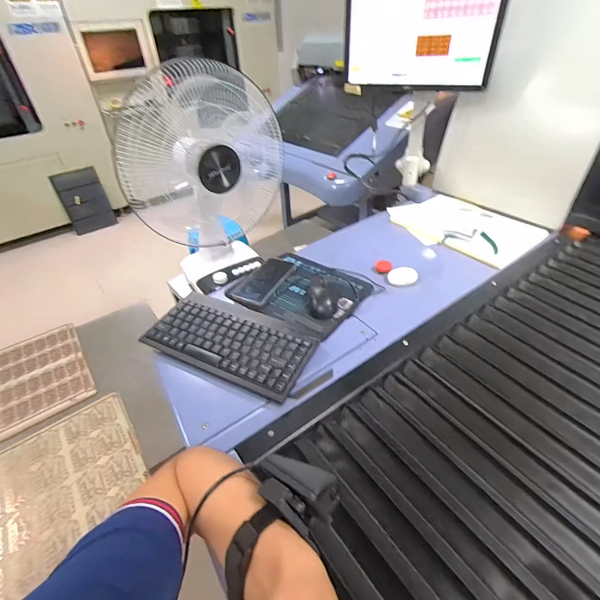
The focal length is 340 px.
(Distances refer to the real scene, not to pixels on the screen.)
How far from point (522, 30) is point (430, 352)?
0.796 m

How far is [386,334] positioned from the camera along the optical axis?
2.018 feet

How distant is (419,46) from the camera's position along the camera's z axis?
0.829m

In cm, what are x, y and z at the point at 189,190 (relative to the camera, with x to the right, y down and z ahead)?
(-35.4, -35.0, 108.9)

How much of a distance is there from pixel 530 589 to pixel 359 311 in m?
0.436

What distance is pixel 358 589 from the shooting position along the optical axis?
1.169ft

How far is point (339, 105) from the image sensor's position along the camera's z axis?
7.629ft

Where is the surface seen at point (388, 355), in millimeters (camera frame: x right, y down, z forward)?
(152, 95, 582)

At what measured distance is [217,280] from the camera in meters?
1.130

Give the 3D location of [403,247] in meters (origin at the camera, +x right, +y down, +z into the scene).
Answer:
(0.255, -0.129, 0.840)

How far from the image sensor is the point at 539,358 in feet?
1.852

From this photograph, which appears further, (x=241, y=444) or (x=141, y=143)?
(x=141, y=143)

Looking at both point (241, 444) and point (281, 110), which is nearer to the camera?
point (241, 444)

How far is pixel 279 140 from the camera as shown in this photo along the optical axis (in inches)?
42.45

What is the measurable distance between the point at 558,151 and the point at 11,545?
145.3cm

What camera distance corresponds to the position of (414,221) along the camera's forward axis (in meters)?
0.922

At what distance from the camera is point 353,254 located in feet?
2.739

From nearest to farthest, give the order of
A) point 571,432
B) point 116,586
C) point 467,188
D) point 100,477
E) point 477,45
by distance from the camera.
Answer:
point 116,586 → point 571,432 → point 100,477 → point 477,45 → point 467,188

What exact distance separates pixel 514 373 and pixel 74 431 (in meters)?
0.912

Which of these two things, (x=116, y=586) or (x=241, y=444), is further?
(x=241, y=444)

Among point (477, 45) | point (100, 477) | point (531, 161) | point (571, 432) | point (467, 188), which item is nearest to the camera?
point (571, 432)

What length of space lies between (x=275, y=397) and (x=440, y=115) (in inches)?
37.12

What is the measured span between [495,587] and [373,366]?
0.962 feet
